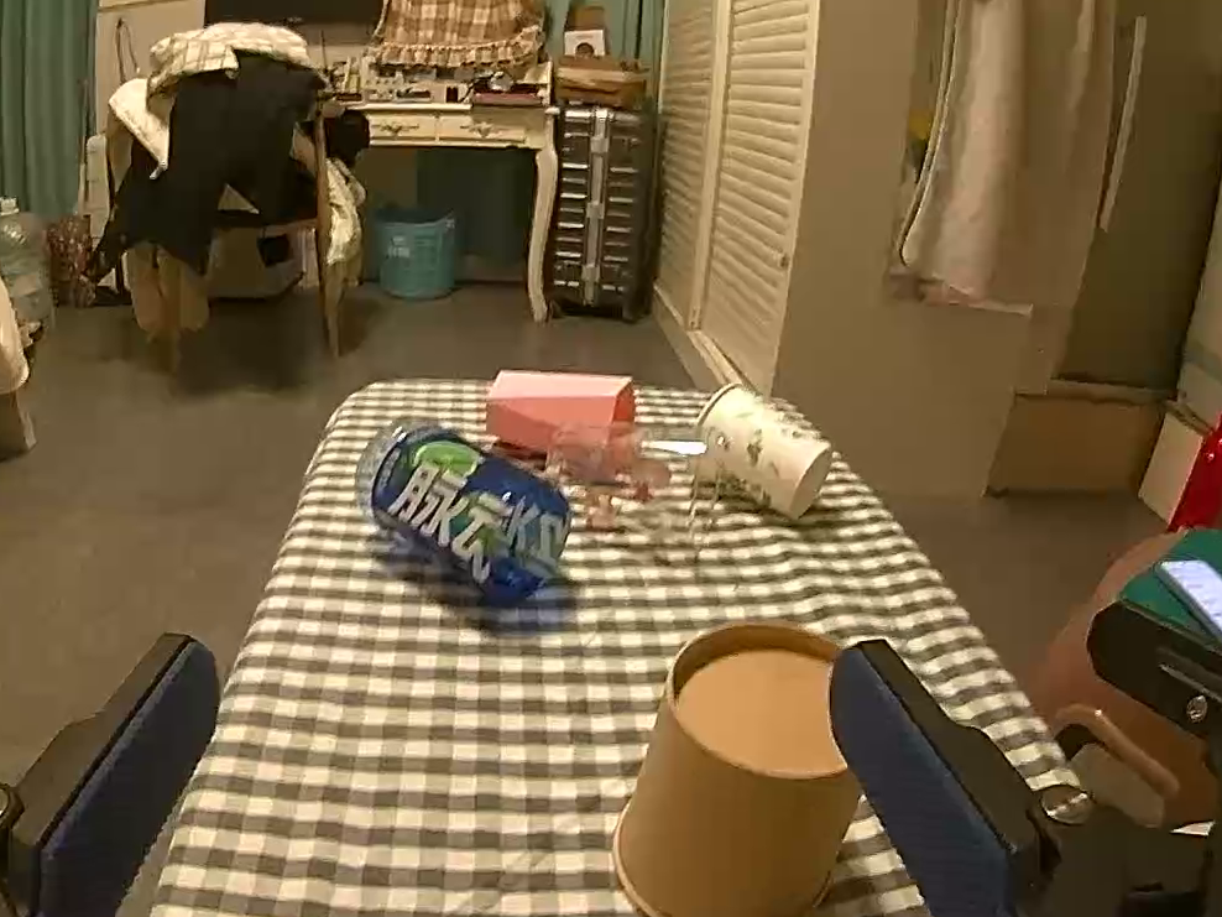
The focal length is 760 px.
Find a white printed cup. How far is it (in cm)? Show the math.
Location: (764, 449)
Endpoints: (700, 415), (821, 488)
Apparent size = sqrt((821 - 700)^2 + (488 - 415)^2) = 141 px
Actual size: about 9.4 cm
Depth = focal length * actual size / apparent size = 760 * 9.4 / 141 = 50.7 cm
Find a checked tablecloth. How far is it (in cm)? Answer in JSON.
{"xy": [426, 819], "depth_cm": 26.5}
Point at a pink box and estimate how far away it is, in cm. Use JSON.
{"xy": [560, 405], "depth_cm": 52.1}
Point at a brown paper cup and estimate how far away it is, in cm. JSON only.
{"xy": [736, 787], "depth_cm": 19.5}
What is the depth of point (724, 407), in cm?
49.4
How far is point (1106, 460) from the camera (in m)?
1.556
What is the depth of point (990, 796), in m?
0.069
